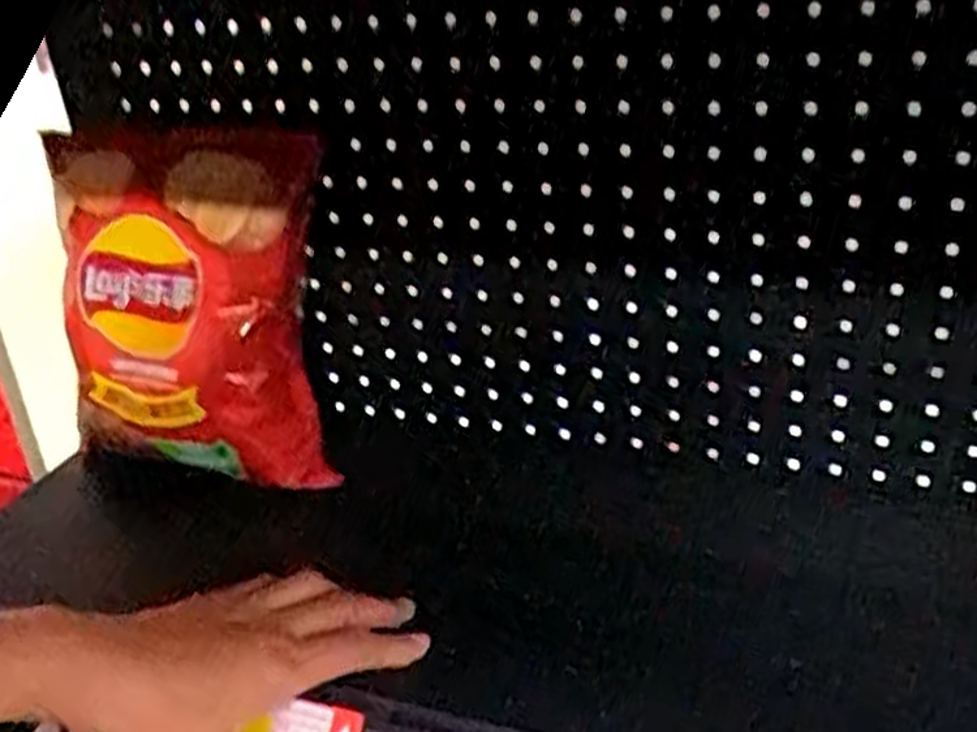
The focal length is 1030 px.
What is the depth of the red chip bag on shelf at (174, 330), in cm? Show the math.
Opposite edges: (192, 128), (192, 466)
True size: about 22.4 cm
Size in the image = 466 - 128 = 338 px
Depth = focal length * true size / size in the image = 1030 * 22.4 / 338 = 68.3 cm
